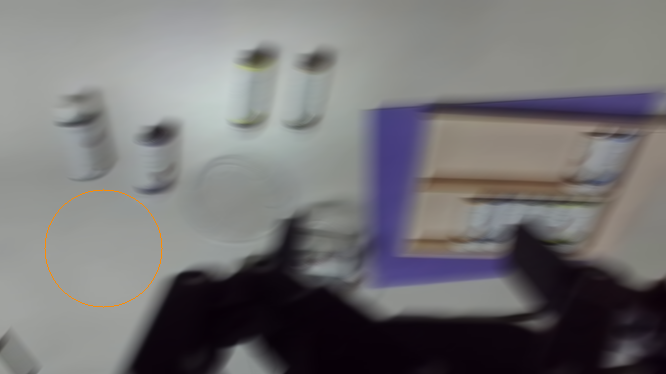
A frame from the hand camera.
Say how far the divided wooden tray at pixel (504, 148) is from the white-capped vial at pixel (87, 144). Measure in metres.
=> 0.45
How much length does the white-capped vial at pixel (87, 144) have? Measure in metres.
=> 0.08
